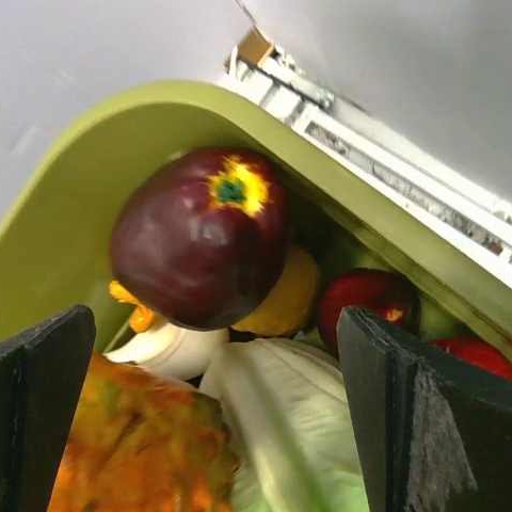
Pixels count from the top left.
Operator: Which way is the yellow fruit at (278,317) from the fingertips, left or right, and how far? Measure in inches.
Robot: 1.1 in right
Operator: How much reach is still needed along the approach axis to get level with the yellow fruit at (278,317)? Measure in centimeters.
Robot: 4.0 cm
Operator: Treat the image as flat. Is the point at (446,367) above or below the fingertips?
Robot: below
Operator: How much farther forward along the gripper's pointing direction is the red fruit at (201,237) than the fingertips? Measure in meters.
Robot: 0.029 m
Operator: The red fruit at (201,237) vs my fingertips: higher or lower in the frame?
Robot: higher
